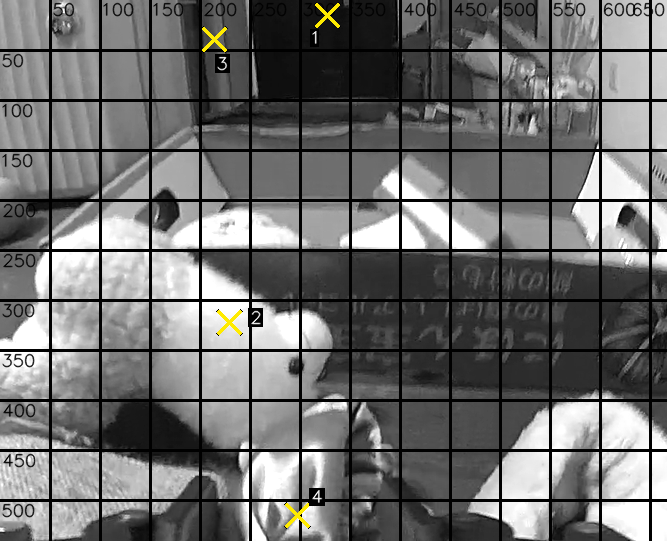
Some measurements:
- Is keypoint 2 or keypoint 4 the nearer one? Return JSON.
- {"estimate": "keypoint 4"}
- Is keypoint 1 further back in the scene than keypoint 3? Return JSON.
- {"estimate": true}
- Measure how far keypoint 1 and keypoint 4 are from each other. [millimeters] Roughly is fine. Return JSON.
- {"estimate_mm": 4790}
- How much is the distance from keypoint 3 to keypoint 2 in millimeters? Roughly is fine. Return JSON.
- {"estimate_mm": 4069}
